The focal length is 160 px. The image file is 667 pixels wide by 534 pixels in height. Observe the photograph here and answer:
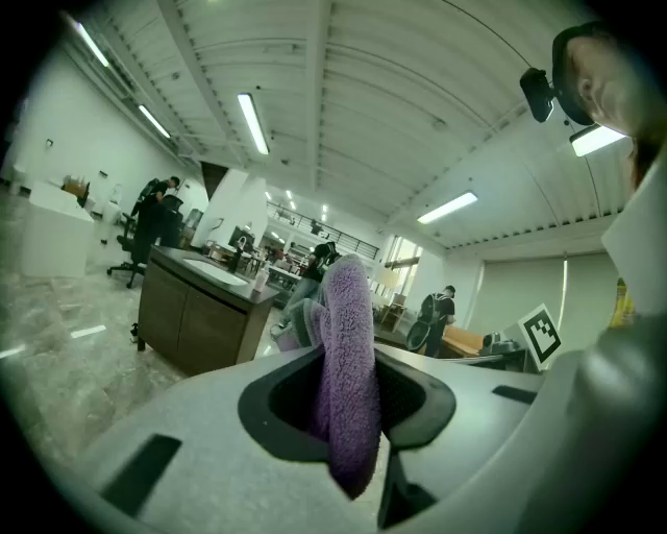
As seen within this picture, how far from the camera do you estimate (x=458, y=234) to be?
3084 mm

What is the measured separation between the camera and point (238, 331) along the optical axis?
68.6 centimetres

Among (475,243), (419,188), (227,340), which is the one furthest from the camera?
(475,243)

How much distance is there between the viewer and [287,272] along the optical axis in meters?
3.207

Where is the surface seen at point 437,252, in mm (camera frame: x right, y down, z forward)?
(2713, -398, 3969)

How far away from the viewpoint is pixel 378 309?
514.1 cm

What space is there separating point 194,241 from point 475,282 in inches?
267.17

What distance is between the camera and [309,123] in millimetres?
1705

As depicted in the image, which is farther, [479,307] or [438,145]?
[479,307]

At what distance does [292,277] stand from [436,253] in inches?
148.74

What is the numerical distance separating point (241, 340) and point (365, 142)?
264.7 centimetres

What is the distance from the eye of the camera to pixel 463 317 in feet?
9.255

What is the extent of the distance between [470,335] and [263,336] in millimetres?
3539

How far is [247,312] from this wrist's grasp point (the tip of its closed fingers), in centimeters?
77.0

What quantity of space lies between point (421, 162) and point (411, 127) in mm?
559

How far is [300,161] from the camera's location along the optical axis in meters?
2.838

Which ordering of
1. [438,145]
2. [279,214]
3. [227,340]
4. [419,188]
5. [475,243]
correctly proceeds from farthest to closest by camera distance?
[279,214]
[475,243]
[419,188]
[438,145]
[227,340]

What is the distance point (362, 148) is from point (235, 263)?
2.317 meters

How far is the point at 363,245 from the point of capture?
20.464 feet

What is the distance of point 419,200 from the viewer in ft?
8.586

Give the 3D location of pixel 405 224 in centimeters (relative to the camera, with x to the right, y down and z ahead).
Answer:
(169.8, -108.5, 378.3)

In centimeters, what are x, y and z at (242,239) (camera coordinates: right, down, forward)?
(-227.9, -65.6, 334.1)

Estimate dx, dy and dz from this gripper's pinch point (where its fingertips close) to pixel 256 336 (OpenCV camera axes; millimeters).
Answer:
(-594, 439, 885)

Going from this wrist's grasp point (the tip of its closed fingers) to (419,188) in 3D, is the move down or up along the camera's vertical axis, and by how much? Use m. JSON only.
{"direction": "up", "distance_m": 1.408}

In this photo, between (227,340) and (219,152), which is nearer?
(227,340)

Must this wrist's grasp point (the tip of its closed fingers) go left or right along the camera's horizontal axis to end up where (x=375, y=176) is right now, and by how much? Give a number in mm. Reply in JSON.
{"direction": "right", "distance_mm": 645}

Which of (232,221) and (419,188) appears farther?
(232,221)
